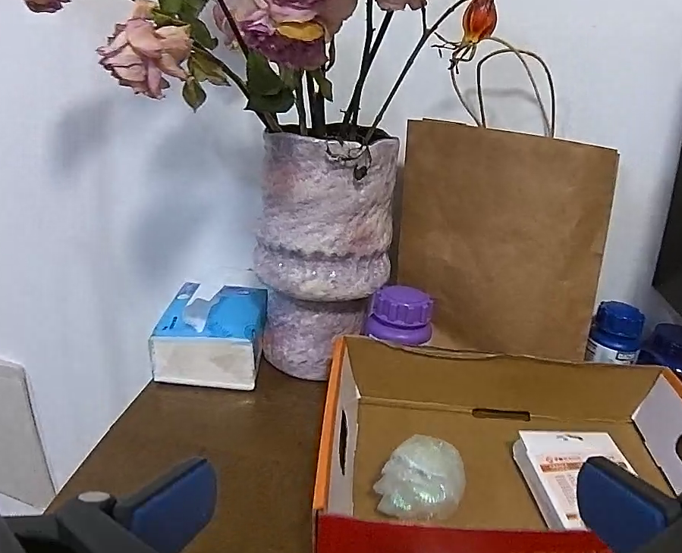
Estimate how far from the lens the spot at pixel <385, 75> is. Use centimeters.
Estimated at 54.9 centimeters.
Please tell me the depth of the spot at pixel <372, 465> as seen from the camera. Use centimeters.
I'd estimate 43.7 centimeters.
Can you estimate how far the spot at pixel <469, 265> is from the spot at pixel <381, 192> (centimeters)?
~11.1 centimeters
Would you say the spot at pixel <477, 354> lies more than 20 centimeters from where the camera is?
Yes.
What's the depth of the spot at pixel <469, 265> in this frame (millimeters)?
The depth is 526 millimeters.
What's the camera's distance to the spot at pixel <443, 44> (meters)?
Looks like 0.524 meters.
